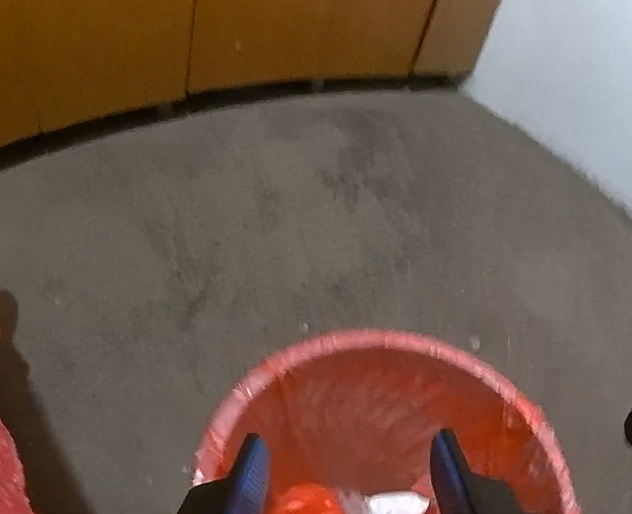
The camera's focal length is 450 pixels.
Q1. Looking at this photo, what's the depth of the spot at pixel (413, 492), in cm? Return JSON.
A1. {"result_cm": 40.8}

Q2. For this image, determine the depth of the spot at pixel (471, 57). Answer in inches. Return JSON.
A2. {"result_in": 62.5}

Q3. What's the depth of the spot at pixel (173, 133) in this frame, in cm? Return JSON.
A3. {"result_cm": 106.2}

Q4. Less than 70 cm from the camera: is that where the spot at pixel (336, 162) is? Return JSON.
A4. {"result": false}

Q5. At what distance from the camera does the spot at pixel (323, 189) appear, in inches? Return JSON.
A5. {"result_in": 38.4}

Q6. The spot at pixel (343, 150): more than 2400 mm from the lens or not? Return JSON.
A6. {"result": false}

